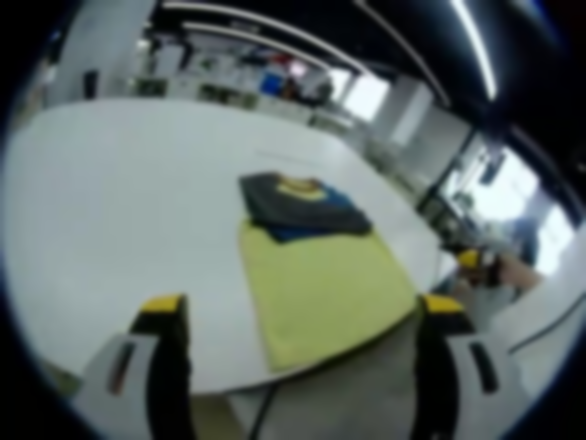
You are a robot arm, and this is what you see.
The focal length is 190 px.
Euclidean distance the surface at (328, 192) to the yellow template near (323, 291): 33.8 centimetres.
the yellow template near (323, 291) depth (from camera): 28.9 centimetres.
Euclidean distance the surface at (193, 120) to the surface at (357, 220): 70.3 centimetres.
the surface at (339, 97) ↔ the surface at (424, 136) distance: 424.9 centimetres.
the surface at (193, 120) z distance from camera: 61.6 centimetres.
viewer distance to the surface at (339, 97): 688.2 centimetres.
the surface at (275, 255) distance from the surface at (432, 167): 520.9 centimetres.
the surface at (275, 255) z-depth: 30.7 centimetres.
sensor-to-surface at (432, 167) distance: 403.3 centimetres.
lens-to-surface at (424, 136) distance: 412.4 centimetres.
